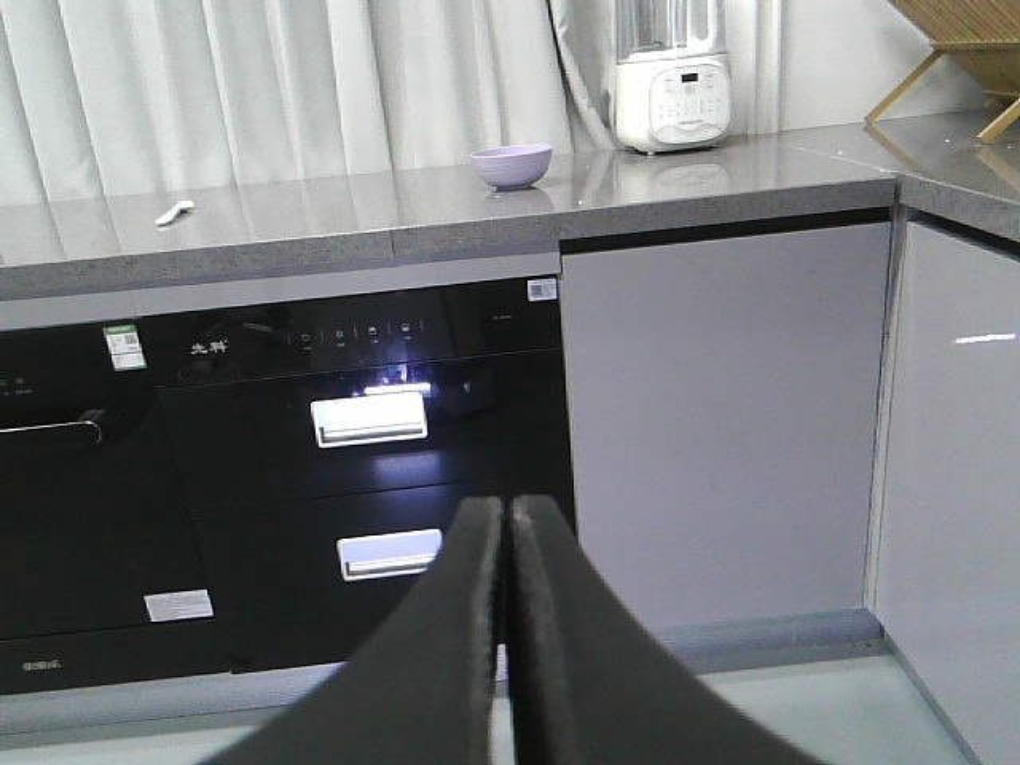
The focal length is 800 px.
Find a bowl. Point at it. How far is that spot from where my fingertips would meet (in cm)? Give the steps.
Where the fingertips would meet: pixel (510, 557), depth ≈ 12.0 cm
Bowl: pixel (507, 168), depth ≈ 124.4 cm
Ahead = object depth − fingertip depth = 124.4 − 12.0 = 112.4 cm
Right of the fingertips ≈ -0.4 cm
Down from the fingertips ≈ -32.5 cm
Distance = √(ahead² + right² + down²) = √(112.4² + (-0.4)² + (-32.5)²) = 117.0 cm
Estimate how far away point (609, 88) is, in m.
1.67
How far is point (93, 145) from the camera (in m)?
1.65
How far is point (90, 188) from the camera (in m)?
1.69
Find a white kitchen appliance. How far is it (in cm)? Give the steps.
Pixel: (671, 40)
Edge pixels: (615, 76), (729, 76)
Size in the image = 729 − 615 = 114 px
Real size ≈ 21.2 cm
Depth = focal length × real size / size in the image = 800 × 21.2 / 114 = 148.8 cm
